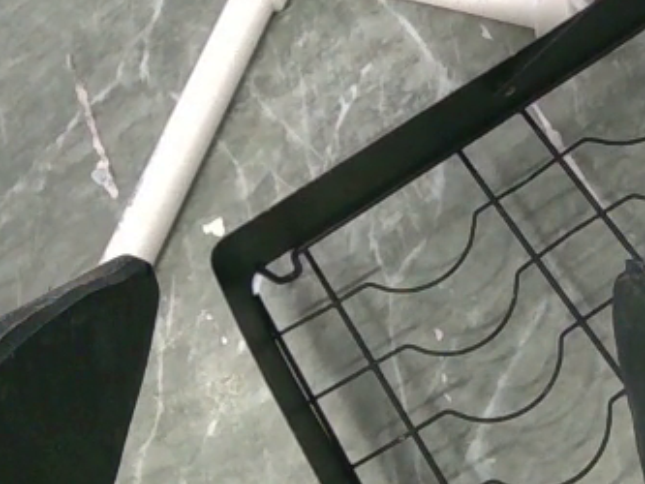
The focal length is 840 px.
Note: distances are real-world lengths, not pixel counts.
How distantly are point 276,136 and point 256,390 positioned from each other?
0.14 m

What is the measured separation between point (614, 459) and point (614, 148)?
5.89 inches

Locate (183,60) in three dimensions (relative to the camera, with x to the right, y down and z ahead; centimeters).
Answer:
(-8.1, -10.7, 49.8)

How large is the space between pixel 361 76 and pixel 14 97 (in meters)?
0.22

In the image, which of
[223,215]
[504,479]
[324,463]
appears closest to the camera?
[324,463]

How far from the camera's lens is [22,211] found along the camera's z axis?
0.50 m

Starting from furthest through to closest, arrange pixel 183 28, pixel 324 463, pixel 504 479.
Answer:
1. pixel 183 28
2. pixel 504 479
3. pixel 324 463

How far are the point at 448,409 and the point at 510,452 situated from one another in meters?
0.03

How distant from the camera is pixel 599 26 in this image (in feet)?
1.20

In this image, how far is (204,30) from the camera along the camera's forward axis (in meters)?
0.50

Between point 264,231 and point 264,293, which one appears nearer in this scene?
point 264,231

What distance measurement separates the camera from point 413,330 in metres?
0.41

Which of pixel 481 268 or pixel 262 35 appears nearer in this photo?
pixel 481 268

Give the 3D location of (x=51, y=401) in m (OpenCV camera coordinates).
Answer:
(-0.034, 0.020, 0.114)

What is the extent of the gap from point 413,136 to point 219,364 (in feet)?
0.52

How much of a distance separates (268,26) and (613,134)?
0.21 meters

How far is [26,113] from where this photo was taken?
52.3cm

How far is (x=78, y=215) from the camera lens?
49.0cm

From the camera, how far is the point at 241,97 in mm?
481

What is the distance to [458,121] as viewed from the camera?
0.38 meters

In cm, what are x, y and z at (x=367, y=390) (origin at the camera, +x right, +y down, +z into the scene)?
(2.3, 7.0, 40.8)

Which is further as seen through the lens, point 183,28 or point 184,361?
point 183,28

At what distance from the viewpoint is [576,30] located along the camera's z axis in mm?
357
